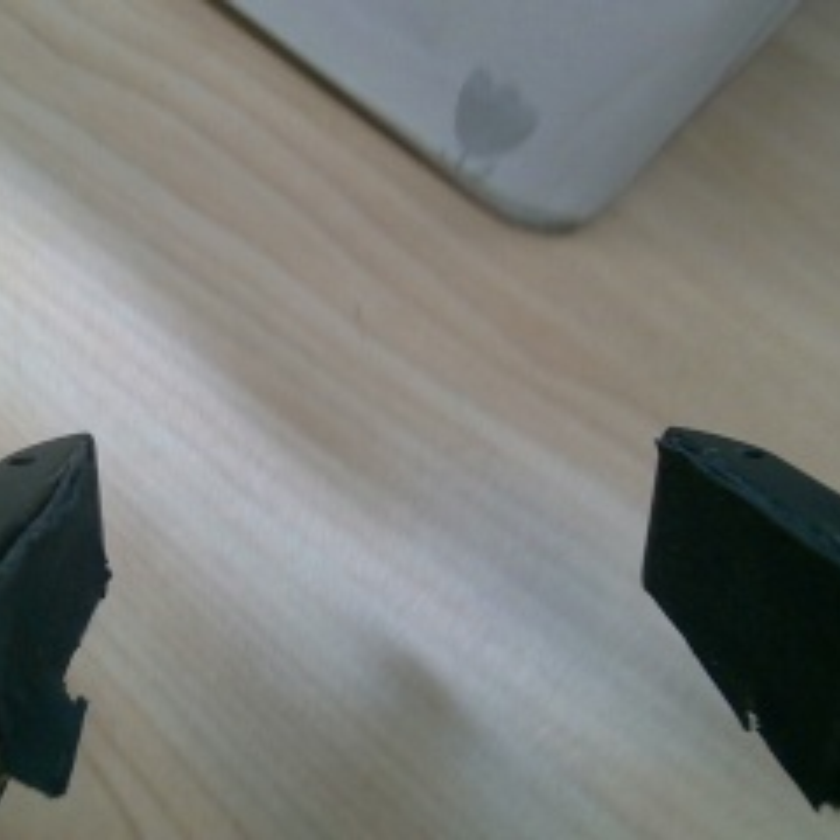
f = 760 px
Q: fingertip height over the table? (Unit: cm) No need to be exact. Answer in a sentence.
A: The tool tip's height over the table is 3 cm.
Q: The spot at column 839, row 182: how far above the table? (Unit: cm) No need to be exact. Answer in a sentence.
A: Measured up from the table, the spot at column 839, row 182 is at 0 cm.
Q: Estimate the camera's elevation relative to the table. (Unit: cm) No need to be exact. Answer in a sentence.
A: The lens's height over the table is 13 cm.
